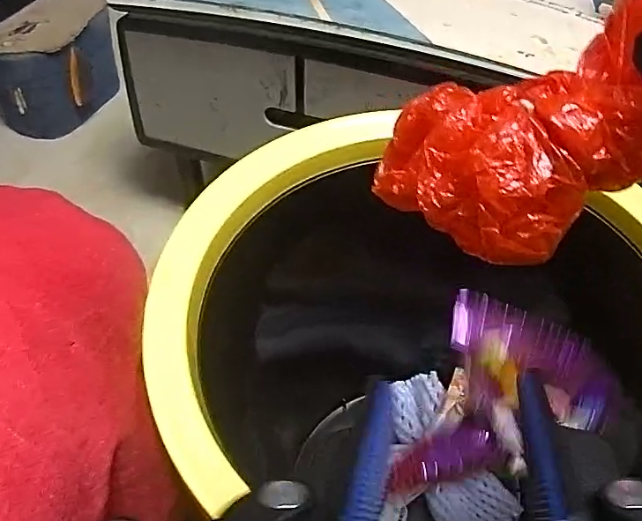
<question>Depth reading at the point at column 83, row 118, in mm? Roughly is fine. Spell it out.</question>
<answer>One thousand one hundred seventy-eight millimetres.</answer>
<question>Quick one: depth of the point at column 550, row 441, in mm? Roughly is fine. Spell it out.</question>
<answer>Eighty-four millimetres.</answer>
<question>What's the length of the vector from the crumpled red plastic bag at column 521, row 163 to the point at column 227, row 243, in mm? Roughly is fine. Spell it out.</question>
<answer>One hundred fifty-two millimetres.</answer>
